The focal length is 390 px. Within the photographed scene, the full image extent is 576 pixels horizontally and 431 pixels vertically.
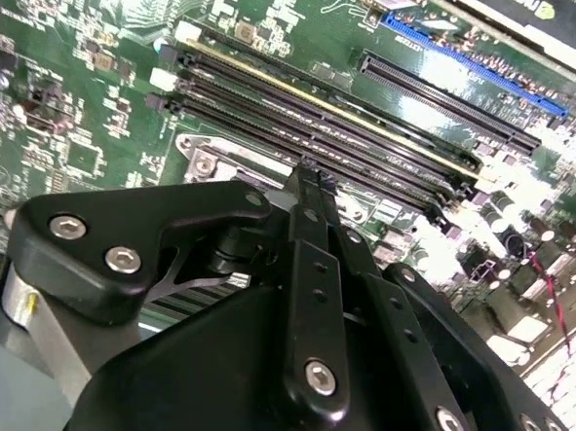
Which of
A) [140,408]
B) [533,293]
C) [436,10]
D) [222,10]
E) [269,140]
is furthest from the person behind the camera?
[533,293]

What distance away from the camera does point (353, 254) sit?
11.4 cm

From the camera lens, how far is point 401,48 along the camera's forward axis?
0.163 metres

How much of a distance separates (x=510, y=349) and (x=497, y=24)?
6.94 inches

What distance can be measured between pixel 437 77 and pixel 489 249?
10.1 centimetres

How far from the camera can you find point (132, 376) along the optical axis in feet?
0.183

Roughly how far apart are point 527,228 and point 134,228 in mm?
202

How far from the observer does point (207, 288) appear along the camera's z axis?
22.5 cm

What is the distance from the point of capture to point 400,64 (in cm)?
16.7

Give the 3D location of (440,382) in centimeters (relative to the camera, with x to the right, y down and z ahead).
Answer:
(2.9, 3.2, 7.4)

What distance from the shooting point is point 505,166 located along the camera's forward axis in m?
0.189

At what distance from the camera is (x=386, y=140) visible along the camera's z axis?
18.2cm

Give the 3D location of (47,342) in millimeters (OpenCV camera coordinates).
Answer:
(-44, 23, 69)

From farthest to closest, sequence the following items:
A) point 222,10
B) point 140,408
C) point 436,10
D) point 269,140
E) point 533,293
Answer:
1. point 533,293
2. point 269,140
3. point 222,10
4. point 436,10
5. point 140,408

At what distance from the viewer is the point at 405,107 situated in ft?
0.573

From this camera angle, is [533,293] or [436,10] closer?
[436,10]

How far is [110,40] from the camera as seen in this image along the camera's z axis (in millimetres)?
162

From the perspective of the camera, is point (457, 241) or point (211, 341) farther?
point (457, 241)

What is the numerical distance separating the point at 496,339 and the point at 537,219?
6.6 centimetres

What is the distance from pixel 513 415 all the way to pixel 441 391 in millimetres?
21

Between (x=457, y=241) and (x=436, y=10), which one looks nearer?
(x=436, y=10)

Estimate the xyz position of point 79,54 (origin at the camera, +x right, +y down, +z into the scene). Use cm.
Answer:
(-9.1, -7.1, 16.6)

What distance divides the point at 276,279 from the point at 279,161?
0.103 m
